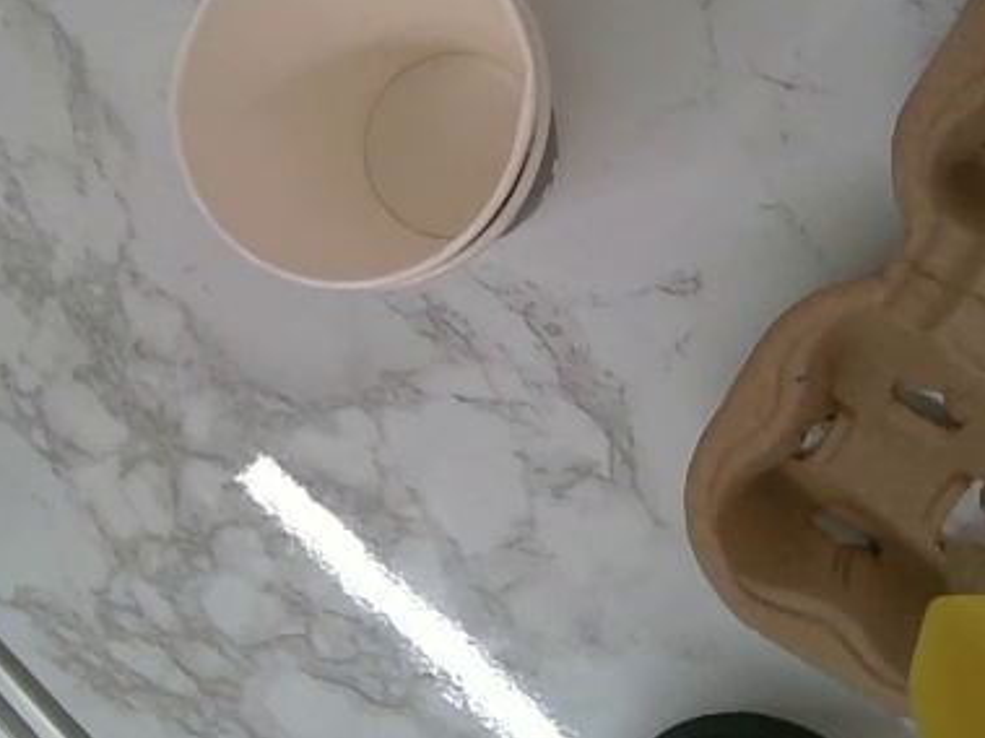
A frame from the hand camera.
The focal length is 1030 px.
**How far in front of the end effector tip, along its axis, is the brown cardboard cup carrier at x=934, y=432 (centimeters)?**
18.3 cm

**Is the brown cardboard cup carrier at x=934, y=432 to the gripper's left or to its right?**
right

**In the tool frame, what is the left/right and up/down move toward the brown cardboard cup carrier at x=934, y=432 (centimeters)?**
15.4 cm to the right; 10.4 cm down

